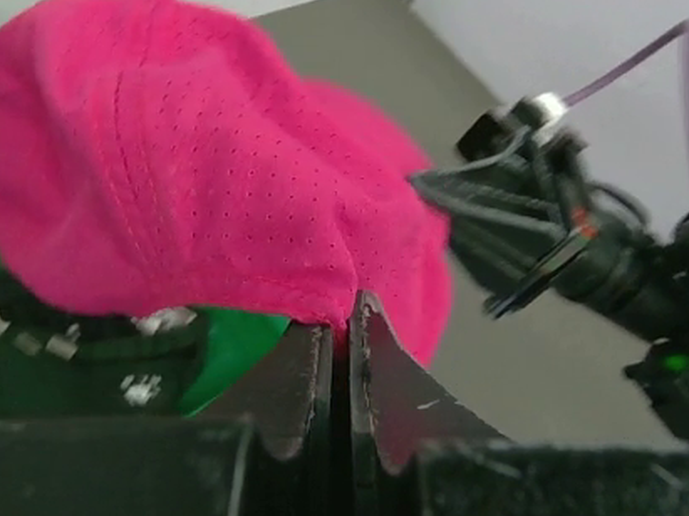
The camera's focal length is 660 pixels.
distance from the fabric located at (346, 309) to the magenta hat located at (196, 181) - 4.3 cm
distance camera to the magenta hat located at (196, 181) - 14.0 cm
Euclidean distance pixel (220, 118) to pixel (532, 423) - 55.9 cm
the fabric located at (346, 309) distance from lens - 12.9 cm
additional distance pixel (481, 349) beyond pixel (317, 431) - 58.0 cm
pixel (220, 118) camera distance - 14.5 cm
more distant: pixel (450, 478) or pixel (440, 86) - pixel (440, 86)
pixel (532, 423) camera distance - 63.0 cm
